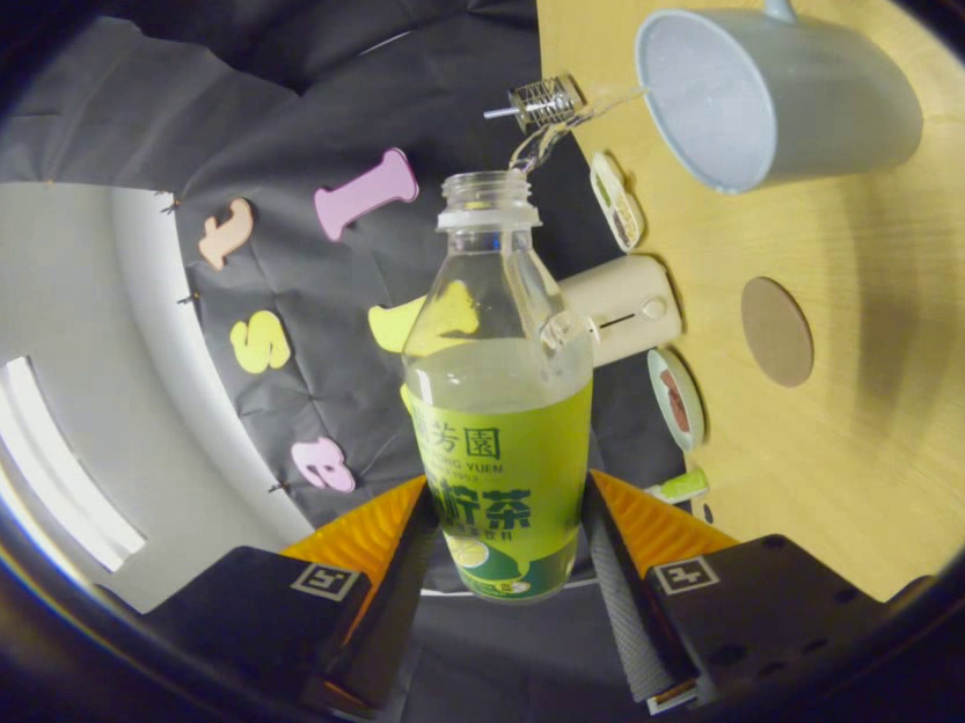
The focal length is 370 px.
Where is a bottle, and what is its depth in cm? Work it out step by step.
Location: (497, 350)
Opposite edges: (404, 387), (591, 387)
Apparent size = 591 - 404 = 187 px
Physical size ~ 5.4 cm
Distance from the camera = focal length * physical size / apparent size = 370 * 5.4 / 187 = 10.7 cm
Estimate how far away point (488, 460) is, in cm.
9.8
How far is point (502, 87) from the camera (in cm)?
69.4
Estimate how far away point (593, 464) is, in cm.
85.1
